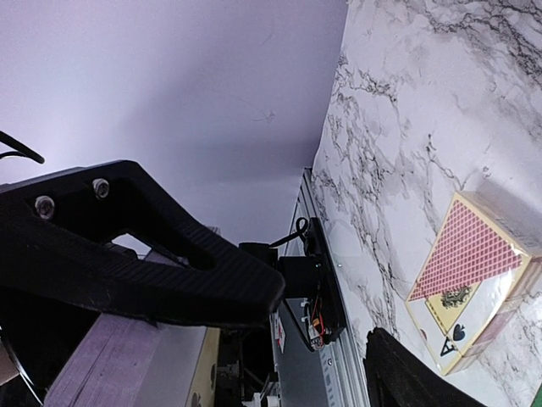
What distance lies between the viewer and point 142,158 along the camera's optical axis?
21.04 inches

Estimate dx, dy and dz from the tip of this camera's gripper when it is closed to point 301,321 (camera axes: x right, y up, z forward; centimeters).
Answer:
(6.6, -16.8, 40.7)

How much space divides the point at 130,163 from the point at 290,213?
0.566 m

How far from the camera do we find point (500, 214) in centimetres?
11.8

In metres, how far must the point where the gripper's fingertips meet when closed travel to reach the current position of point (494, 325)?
0.119

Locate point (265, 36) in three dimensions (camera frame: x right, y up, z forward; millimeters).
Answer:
(2, 249, 396)

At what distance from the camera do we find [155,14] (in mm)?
354

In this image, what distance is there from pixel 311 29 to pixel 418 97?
0.263m

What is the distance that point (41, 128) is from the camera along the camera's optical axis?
1.497ft

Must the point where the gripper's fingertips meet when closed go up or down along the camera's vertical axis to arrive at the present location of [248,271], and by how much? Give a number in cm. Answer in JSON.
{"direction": "up", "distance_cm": 3.6}

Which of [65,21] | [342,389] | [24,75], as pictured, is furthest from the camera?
[24,75]

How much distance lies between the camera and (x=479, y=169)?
0.142 meters

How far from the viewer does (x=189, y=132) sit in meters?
0.503

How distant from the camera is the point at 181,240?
75 mm

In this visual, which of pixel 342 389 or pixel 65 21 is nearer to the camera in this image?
pixel 342 389

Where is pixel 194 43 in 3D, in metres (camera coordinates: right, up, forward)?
(-0.107, 0.241, 0.394)

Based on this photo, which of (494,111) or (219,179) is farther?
(219,179)

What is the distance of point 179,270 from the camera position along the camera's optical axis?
0.058 metres

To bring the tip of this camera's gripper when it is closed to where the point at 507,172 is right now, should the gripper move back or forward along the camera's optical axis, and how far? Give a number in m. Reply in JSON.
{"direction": "forward", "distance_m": 0.026}

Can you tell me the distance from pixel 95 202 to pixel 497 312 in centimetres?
17.5

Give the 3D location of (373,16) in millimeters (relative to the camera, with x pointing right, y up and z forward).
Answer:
(122, 207, 268)

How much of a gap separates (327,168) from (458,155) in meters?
0.276

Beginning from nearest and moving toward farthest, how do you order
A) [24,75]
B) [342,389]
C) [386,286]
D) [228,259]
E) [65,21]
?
[228,259] → [386,286] → [342,389] → [65,21] → [24,75]

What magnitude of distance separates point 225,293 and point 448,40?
8.65 inches

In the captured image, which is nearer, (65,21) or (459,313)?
(459,313)

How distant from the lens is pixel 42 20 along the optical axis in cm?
31.8

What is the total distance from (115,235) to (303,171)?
50.6 cm
